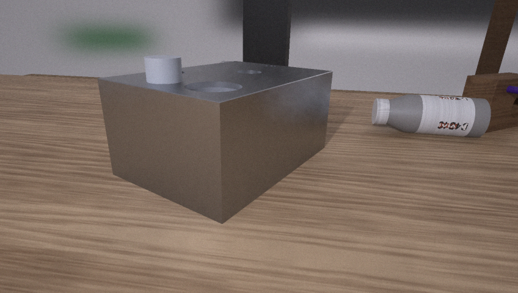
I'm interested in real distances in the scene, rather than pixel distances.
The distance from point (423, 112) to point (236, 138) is 247 mm.
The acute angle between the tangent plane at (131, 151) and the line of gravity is 0°.
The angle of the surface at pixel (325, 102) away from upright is 0°.
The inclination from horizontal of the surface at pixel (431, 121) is 86°.
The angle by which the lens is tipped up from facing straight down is 69°.
